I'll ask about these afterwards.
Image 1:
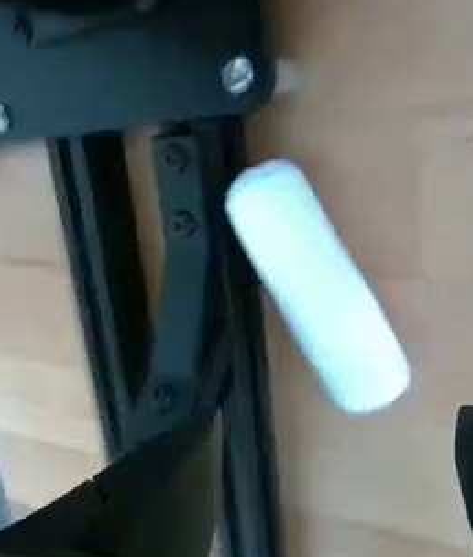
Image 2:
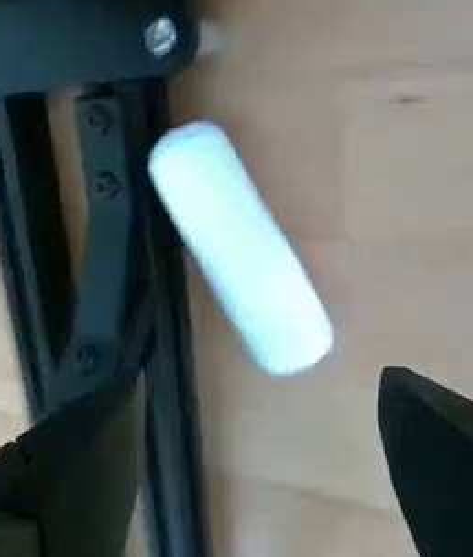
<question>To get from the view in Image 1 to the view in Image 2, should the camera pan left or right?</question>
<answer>Right</answer>
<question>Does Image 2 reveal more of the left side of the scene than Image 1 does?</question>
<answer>No</answer>
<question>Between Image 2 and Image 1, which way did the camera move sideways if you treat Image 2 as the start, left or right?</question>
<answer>Left</answer>
